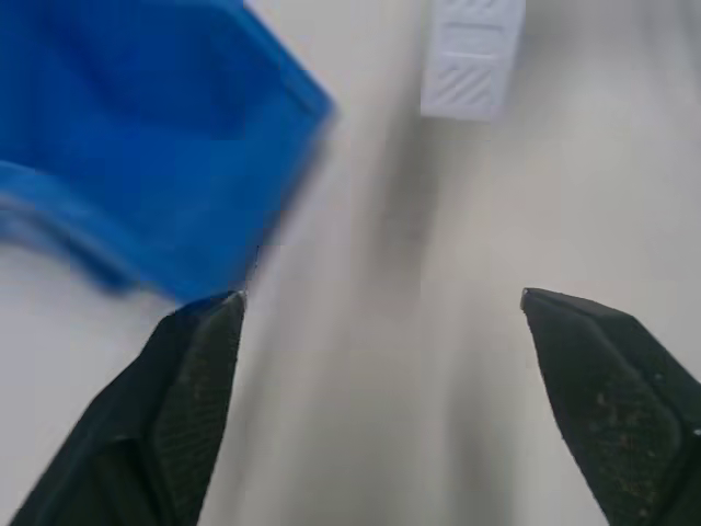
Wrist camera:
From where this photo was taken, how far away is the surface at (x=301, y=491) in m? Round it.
0.12 m.

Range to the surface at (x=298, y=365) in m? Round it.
0.15 m.

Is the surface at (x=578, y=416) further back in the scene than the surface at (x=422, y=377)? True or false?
False.

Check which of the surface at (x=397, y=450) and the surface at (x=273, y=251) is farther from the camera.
The surface at (x=273, y=251).

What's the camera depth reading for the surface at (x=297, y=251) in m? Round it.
0.17 m.

